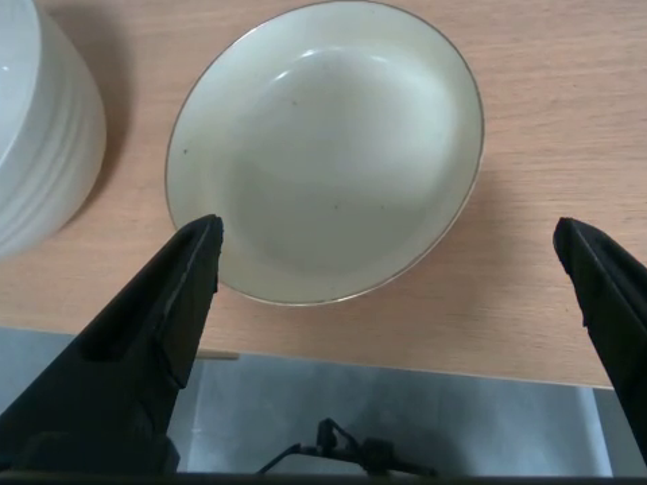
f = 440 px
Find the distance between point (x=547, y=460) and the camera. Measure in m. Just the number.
0.808

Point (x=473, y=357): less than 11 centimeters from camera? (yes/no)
No

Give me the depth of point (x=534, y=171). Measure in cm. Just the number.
19.8

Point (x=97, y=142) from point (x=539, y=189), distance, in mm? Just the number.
216

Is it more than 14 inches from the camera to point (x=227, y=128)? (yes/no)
No

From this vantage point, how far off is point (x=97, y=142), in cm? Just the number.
23.0

